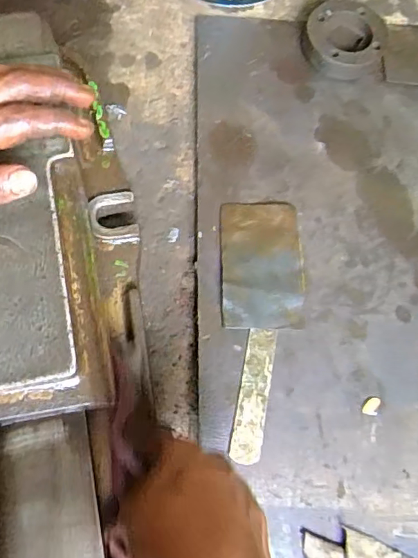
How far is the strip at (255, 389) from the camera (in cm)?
40.9
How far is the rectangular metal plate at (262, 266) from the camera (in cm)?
44.0
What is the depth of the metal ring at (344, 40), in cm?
50.4
